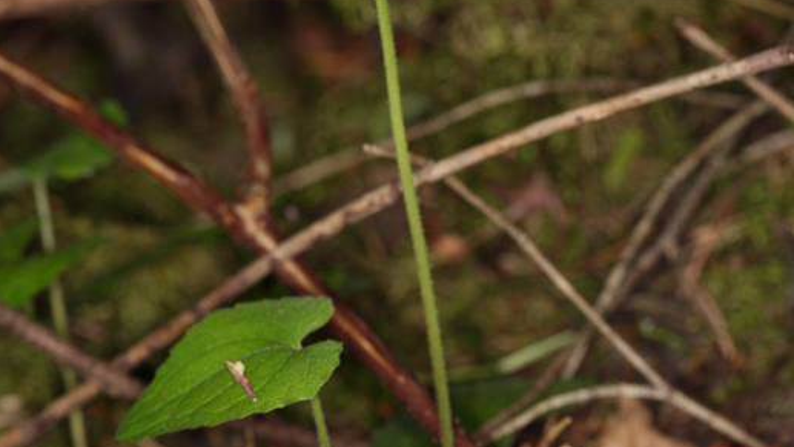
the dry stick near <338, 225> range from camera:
19.2 centimeters.
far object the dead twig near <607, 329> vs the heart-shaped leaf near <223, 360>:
The dead twig.
